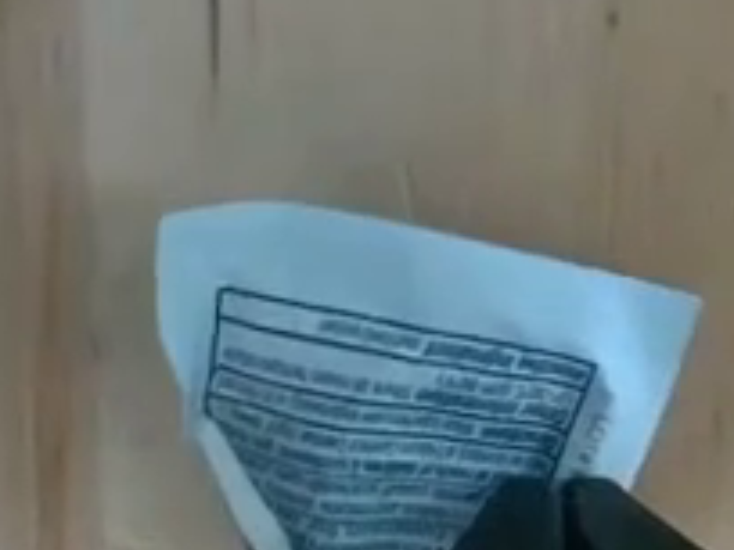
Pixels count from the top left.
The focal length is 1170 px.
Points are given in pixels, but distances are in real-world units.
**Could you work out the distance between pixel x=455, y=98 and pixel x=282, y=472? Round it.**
approx 4cm

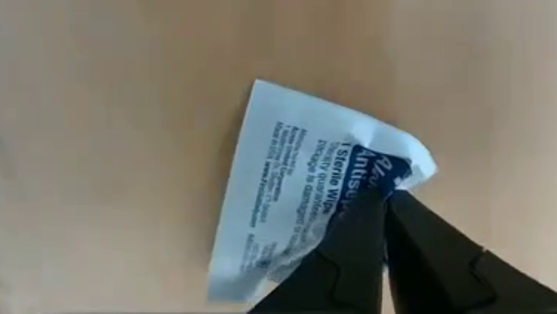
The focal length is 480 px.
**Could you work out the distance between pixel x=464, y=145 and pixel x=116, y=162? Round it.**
approx 8cm

